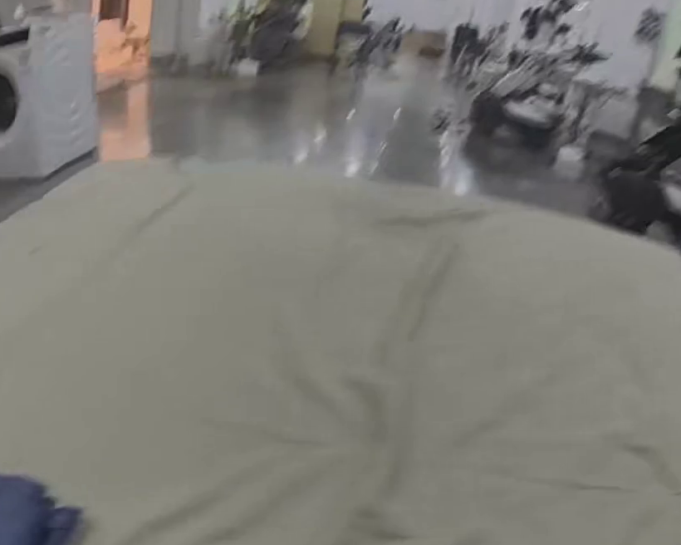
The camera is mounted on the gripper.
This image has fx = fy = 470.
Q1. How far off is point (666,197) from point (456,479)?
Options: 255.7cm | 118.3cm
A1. 255.7cm

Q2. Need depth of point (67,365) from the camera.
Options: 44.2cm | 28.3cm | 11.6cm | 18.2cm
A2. 44.2cm

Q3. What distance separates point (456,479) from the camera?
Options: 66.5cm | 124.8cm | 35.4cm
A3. 35.4cm

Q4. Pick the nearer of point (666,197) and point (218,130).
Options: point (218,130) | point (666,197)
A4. point (666,197)

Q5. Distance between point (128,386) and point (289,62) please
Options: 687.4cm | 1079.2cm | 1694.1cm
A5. 687.4cm

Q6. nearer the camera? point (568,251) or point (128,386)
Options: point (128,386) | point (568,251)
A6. point (128,386)

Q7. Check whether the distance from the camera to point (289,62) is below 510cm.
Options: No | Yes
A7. No

